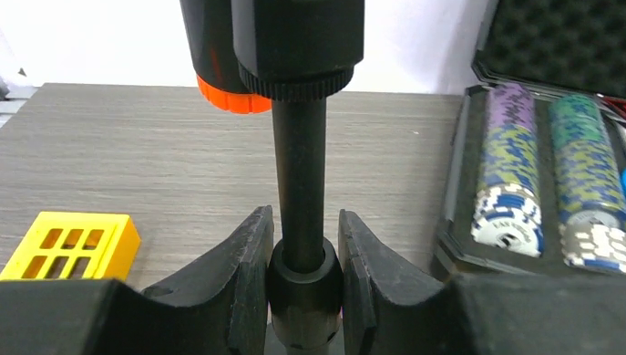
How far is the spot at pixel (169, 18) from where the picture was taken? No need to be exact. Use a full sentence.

From the viewpoint of this photo, the spot at pixel (169, 18) is 413 millimetres away.

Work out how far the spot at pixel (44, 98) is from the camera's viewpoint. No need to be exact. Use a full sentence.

The distance between the lens and the spot at pixel (44, 98) is 440 millimetres.

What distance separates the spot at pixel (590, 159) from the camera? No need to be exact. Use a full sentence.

From where the picture was taken, the spot at pixel (590, 159) is about 266 millimetres away.

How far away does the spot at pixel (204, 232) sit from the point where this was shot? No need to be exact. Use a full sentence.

The depth at the spot at pixel (204, 232) is 308 millimetres.

